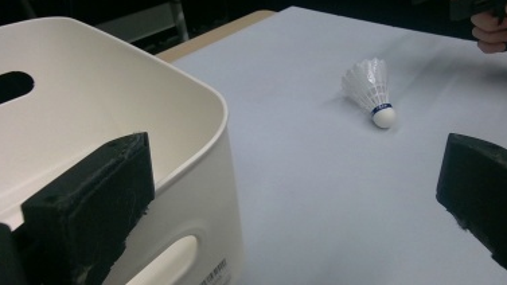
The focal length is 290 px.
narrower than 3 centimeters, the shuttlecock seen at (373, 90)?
no
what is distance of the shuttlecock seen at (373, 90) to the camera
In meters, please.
0.348 meters
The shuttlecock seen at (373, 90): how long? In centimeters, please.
7.3 centimeters
